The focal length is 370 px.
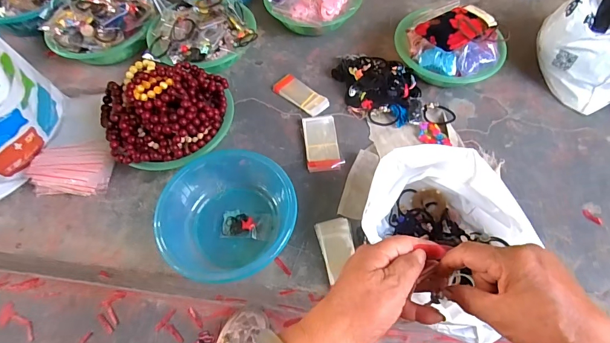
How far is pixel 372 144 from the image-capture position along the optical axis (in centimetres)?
74.4

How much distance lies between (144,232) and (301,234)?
28.3cm

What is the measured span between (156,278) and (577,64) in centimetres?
93.6

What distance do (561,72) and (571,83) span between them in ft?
0.106

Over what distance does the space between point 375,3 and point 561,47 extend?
0.470 meters

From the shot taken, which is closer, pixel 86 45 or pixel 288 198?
pixel 288 198

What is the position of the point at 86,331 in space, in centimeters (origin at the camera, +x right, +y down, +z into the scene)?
(-43.9, 32.1, 79.2)

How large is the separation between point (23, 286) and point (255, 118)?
0.620 meters

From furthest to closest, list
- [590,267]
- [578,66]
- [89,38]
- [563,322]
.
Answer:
[89,38] → [578,66] → [590,267] → [563,322]

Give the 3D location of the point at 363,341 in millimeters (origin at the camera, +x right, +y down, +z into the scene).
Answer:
(43, 120, 267)

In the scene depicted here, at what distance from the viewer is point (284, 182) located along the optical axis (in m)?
0.632

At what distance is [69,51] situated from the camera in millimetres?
840

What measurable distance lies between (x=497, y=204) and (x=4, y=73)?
77.6 cm

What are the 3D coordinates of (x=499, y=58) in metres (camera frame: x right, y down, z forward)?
(0.424, -0.245, 0.766)

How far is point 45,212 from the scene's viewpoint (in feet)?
2.364

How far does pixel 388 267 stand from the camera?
28.6 centimetres

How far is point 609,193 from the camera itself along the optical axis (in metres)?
0.675

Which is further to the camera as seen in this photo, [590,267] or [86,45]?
[86,45]

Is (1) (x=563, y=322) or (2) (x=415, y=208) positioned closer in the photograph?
(1) (x=563, y=322)

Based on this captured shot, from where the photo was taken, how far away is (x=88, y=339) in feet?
2.575

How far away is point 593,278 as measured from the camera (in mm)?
610

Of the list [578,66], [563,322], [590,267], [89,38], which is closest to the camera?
[563,322]

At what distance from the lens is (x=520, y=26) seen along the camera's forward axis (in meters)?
0.875
